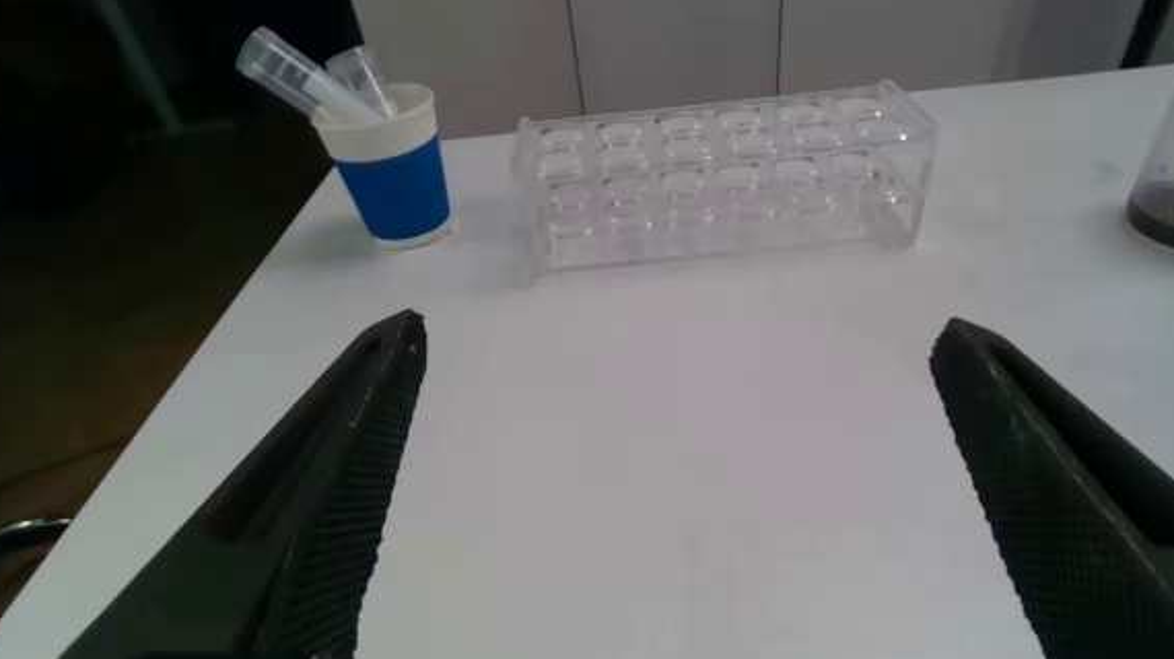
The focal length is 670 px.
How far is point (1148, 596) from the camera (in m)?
0.07
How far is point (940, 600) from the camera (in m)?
0.24
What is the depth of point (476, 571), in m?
0.26
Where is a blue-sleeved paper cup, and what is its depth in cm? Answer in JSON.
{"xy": [384, 153], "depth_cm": 41.5}
